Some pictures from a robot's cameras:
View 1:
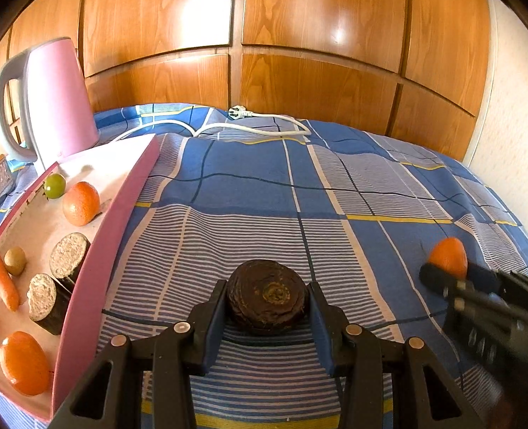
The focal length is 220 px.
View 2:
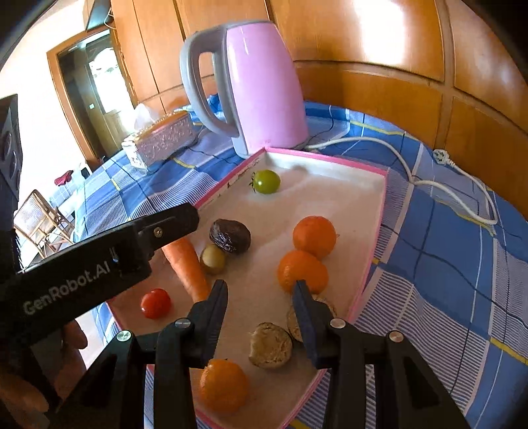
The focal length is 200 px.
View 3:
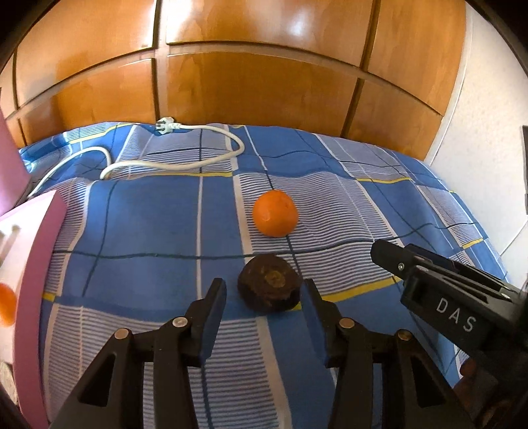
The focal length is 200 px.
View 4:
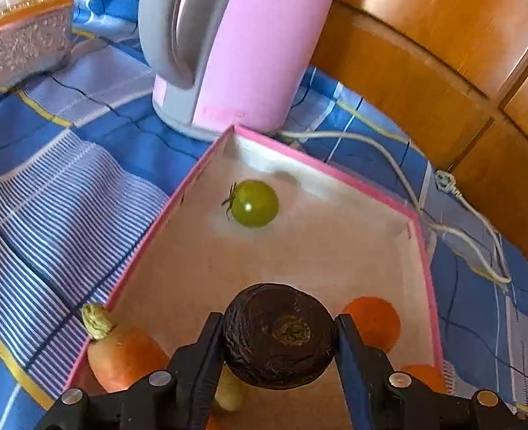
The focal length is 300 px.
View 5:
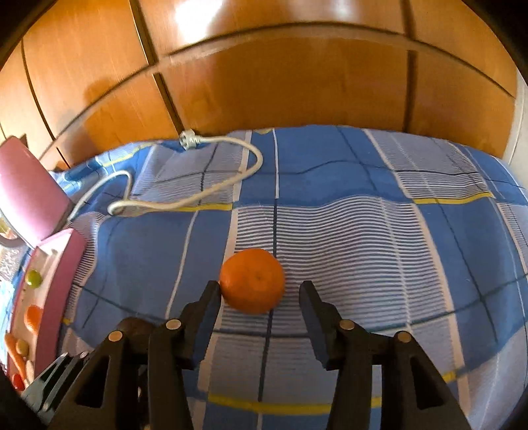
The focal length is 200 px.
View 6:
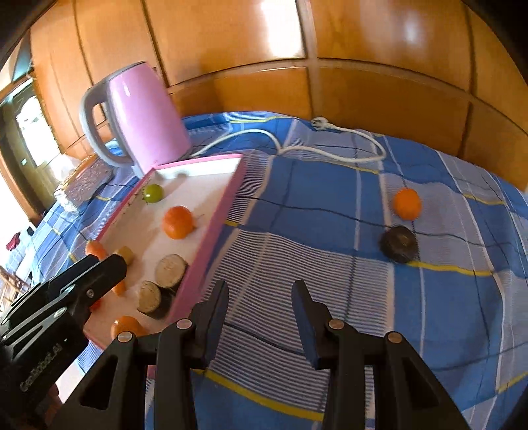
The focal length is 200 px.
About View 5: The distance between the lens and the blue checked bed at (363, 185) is 7 inches.
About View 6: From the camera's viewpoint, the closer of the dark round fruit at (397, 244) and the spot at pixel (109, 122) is the dark round fruit at (397, 244).
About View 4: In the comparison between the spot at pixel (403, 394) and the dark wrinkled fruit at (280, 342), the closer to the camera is the spot at pixel (403, 394).
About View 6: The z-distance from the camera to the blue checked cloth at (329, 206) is 9 inches.
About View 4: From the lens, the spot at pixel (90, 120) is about 9 inches away.
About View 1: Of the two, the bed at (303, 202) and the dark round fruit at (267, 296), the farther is the bed.
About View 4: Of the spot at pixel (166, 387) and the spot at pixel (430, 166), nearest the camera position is the spot at pixel (166, 387).
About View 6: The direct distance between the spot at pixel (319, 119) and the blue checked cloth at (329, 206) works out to 10 inches.
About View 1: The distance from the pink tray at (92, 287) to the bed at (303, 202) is 7 inches.
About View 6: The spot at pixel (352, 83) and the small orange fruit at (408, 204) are 11 inches apart.
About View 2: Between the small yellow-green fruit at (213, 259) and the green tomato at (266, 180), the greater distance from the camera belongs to the green tomato.
